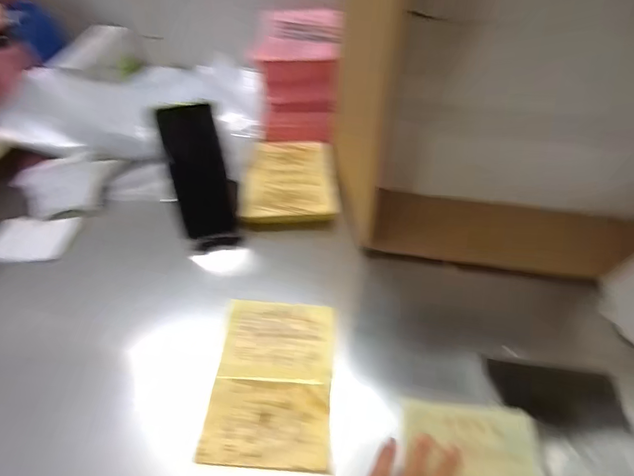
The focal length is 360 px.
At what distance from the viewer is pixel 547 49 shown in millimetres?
375

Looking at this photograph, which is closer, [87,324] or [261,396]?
[261,396]

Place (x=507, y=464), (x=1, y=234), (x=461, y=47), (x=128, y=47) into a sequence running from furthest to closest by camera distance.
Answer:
(x=128, y=47), (x=1, y=234), (x=461, y=47), (x=507, y=464)

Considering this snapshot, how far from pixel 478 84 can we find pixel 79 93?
0.545 m

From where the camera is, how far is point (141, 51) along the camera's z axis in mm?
670

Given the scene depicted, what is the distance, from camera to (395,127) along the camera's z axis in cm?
43.8

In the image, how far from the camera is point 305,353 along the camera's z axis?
374 mm

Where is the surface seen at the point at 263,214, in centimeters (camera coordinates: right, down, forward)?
(-7.1, -3.0, 47.3)

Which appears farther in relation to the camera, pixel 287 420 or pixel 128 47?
pixel 128 47

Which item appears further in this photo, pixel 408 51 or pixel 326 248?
pixel 326 248

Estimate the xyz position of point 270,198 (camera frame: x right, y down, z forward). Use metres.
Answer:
(-0.064, -0.054, 0.489)

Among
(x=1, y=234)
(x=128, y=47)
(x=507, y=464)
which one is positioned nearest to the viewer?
(x=507, y=464)

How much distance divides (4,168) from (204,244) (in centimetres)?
30.8

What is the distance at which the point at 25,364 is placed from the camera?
54.3 centimetres

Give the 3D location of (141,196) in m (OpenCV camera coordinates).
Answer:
(-0.283, -0.067, 0.579)

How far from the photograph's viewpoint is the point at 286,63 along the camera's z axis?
0.508m

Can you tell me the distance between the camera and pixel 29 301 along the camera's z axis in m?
0.513

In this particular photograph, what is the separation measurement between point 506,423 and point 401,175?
0.284m

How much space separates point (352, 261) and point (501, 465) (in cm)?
29.9

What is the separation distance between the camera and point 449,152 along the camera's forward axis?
42.5 centimetres

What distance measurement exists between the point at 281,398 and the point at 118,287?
1.343 ft

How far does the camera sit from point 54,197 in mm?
504

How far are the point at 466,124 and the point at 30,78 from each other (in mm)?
568
